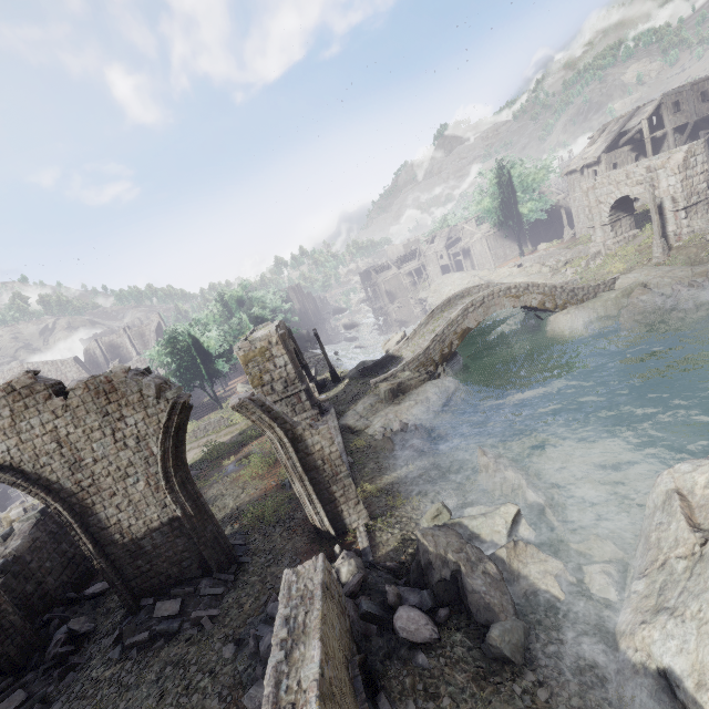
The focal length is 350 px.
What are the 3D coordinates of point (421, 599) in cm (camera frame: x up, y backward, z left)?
(-579, -836, -158)

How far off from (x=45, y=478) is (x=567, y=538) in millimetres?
14437

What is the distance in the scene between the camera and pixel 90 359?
179ft

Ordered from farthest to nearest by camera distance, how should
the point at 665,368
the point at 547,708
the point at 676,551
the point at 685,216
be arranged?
the point at 685,216 > the point at 665,368 > the point at 676,551 > the point at 547,708

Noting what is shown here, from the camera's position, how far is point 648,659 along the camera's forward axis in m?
6.28

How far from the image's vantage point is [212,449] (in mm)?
22625

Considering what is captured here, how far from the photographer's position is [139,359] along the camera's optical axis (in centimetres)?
4775

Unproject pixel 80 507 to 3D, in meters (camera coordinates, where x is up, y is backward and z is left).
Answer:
(-4.18, -9.66, 7.47)

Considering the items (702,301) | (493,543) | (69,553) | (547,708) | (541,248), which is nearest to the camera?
(547,708)

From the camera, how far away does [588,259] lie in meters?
31.2

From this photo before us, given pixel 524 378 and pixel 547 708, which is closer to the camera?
pixel 547 708

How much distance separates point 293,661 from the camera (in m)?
5.49

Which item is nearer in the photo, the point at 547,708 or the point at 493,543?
the point at 547,708

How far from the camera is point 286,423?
10.5 meters

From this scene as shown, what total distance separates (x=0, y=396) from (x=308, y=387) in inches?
568

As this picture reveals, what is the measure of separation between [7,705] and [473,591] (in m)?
11.6

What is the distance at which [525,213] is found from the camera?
153ft

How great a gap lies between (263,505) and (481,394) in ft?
46.7

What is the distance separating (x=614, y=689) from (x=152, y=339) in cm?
5570

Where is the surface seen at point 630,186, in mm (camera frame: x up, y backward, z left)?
(12879, -27203, -21210)

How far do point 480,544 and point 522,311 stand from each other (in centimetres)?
2504

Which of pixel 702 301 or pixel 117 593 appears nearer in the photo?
pixel 117 593

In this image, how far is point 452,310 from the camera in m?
26.8
